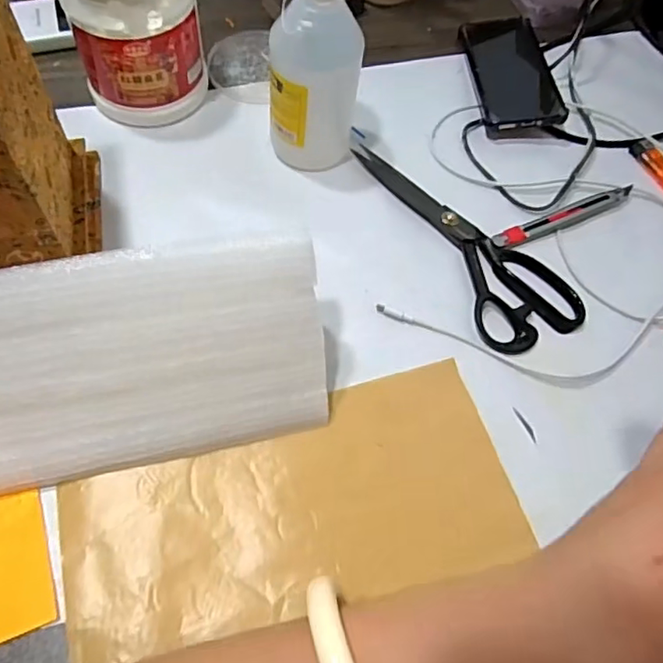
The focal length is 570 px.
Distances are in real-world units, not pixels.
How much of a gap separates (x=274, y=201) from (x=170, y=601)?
0.322 metres

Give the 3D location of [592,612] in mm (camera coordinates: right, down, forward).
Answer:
(86, 92, 203)

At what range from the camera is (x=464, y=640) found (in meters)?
0.218

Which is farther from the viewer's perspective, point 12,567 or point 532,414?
point 532,414

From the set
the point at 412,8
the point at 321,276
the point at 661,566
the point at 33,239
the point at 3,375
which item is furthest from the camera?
the point at 412,8

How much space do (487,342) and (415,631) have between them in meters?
0.276

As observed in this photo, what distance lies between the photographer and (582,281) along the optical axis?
499mm

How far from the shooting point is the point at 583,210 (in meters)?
0.521

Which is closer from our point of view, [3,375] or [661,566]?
[661,566]

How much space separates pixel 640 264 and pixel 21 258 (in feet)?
1.645

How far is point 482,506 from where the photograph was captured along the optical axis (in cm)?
41.3

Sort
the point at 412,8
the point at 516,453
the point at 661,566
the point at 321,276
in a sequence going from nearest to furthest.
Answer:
the point at 661,566
the point at 516,453
the point at 321,276
the point at 412,8

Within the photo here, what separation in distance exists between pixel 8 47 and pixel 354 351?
0.316 metres

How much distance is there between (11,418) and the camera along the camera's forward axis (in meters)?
0.366

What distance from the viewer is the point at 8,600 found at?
366 mm

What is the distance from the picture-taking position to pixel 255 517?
39.9 centimetres

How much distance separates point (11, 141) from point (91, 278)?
9.2 centimetres

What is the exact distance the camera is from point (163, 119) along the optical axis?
0.531m

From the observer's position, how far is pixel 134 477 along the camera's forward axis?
0.404 metres

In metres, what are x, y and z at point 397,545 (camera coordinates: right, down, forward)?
(0.043, 0.140, 0.400)

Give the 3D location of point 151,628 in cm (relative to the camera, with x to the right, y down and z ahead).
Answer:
(-11.0, 17.9, 36.7)

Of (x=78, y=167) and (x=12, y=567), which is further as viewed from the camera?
(x=78, y=167)

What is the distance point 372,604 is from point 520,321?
291 millimetres
